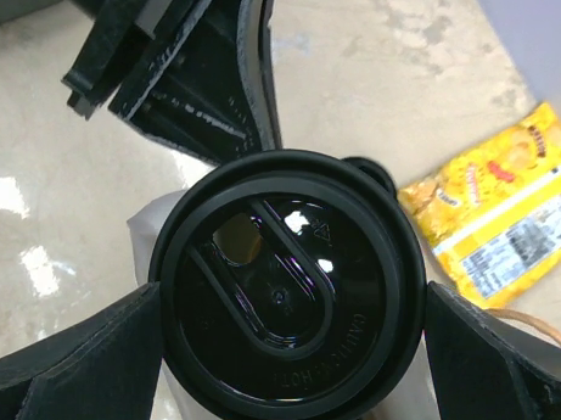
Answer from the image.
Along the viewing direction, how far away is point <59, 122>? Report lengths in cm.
About 51.2 cm.
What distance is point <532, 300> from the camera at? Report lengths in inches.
About 21.1 in.
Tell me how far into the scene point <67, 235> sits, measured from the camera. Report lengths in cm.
About 48.7 cm.
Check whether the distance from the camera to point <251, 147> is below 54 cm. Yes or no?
Yes.
